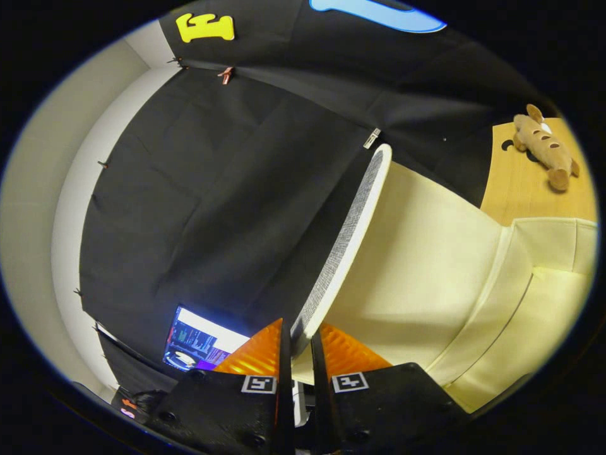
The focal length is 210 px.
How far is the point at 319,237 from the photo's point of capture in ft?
2.40

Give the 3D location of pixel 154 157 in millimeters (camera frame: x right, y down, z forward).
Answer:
(-690, -390, 738)

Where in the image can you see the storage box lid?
(342,246)

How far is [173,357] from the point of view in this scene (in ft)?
2.10

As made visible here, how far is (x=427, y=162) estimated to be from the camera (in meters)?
0.68

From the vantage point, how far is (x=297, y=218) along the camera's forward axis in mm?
732

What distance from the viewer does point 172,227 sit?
72.3cm

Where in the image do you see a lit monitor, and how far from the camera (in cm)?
(201, 344), 63.1 cm

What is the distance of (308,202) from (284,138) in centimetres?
31.0

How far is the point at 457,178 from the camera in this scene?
63.8cm

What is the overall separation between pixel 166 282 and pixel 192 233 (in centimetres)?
28.7

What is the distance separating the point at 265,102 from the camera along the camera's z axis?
0.75 m

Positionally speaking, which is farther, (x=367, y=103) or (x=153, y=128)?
(x=153, y=128)

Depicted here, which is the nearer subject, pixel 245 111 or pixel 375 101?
pixel 375 101

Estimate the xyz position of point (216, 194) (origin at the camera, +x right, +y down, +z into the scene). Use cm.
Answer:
(-32.5, -14.4, 72.9)

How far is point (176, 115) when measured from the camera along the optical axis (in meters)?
0.74

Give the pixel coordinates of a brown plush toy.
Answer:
[545, 148]

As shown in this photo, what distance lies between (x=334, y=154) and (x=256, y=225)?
1.391ft

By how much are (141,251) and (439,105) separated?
1350mm
